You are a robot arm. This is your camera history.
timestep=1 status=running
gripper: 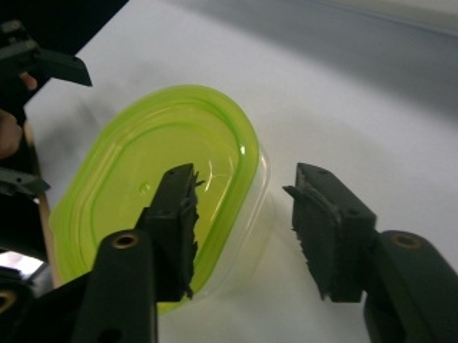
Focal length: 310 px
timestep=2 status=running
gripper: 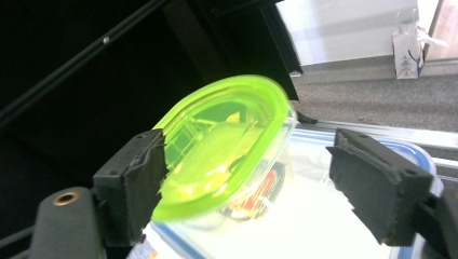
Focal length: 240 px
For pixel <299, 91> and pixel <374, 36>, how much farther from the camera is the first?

Roughly 14.2 in.

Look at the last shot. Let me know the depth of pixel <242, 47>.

Roughly 53.1 in.

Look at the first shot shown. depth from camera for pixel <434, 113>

Roughly 5.9 in.

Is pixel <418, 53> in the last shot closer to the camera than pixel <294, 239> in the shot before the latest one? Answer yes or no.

No.

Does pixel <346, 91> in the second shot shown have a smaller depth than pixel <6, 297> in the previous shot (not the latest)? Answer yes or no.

No.

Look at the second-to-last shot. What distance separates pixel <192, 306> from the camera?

Roughly 6.5 in.

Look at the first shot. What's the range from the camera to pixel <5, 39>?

Roughly 8.9 in.

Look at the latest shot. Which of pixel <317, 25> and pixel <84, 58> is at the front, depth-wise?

Pixel <84, 58>.

